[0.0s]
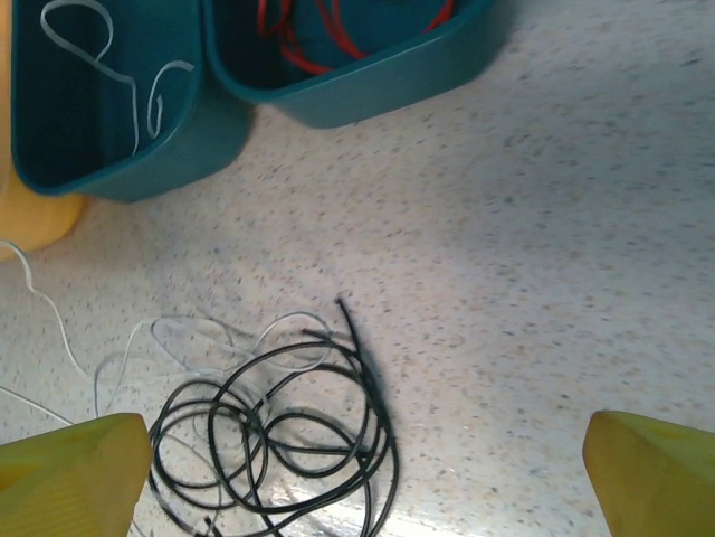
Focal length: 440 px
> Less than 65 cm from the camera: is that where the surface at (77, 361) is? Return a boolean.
True
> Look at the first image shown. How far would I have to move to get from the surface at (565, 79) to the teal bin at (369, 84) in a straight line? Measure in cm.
10.2 cm.
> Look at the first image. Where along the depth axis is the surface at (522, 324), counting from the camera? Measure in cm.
21.6 cm.
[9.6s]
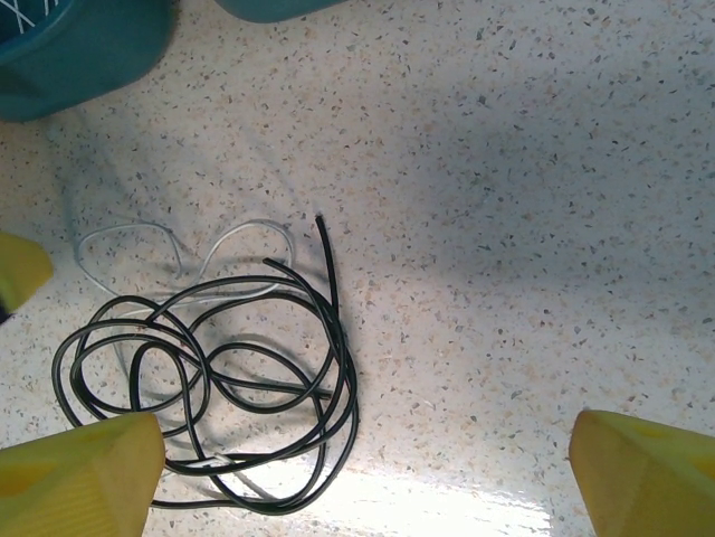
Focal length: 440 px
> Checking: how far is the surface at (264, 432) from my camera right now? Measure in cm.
21.8 cm.
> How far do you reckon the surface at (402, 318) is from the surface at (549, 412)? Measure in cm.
7.4 cm.
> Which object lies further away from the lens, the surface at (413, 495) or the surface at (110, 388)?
The surface at (110, 388).
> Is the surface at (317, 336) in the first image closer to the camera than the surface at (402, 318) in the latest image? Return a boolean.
False
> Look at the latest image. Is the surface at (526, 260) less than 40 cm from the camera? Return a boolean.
True
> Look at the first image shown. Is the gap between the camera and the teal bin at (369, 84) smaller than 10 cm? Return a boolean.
False
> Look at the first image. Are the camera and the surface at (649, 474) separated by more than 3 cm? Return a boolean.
True
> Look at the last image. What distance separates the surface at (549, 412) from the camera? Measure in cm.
18.6 cm.
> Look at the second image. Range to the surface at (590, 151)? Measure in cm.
18.8 cm.
